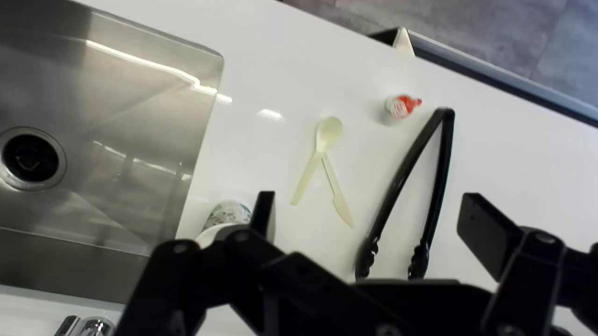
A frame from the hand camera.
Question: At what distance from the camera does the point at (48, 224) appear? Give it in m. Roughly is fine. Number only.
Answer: 0.52

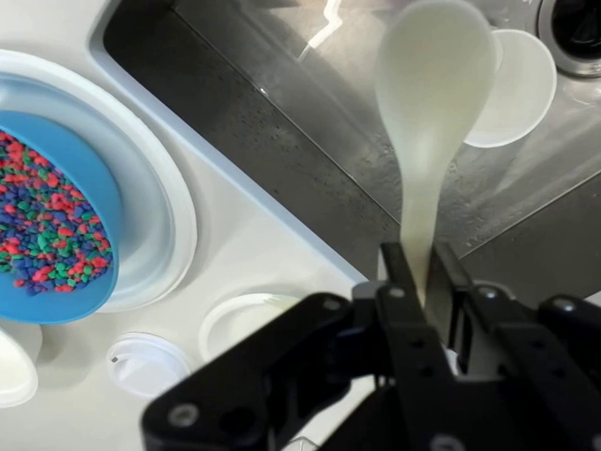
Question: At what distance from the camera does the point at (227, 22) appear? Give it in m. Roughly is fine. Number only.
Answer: 0.44

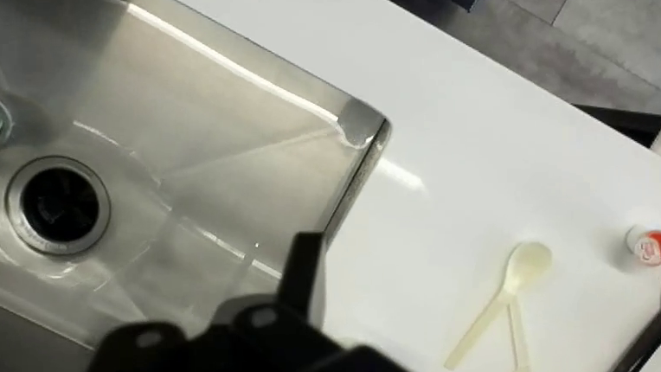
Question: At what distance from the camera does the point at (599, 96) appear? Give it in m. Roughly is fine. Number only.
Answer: 1.37

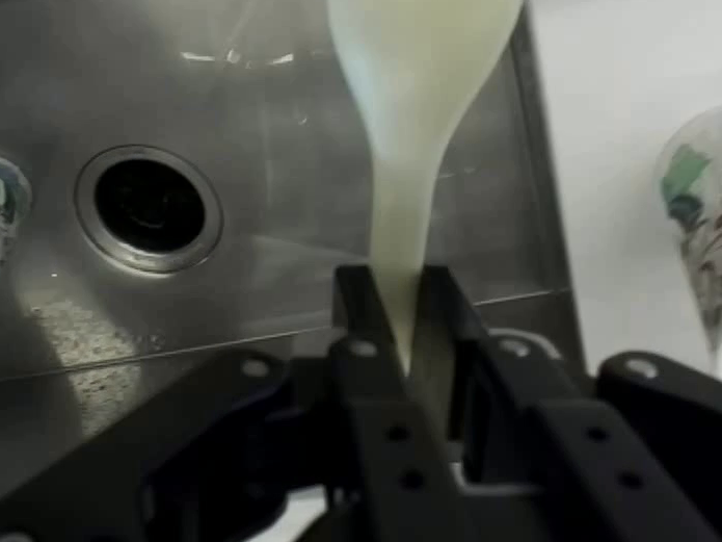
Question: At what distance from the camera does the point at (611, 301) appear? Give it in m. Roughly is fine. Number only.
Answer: 0.39

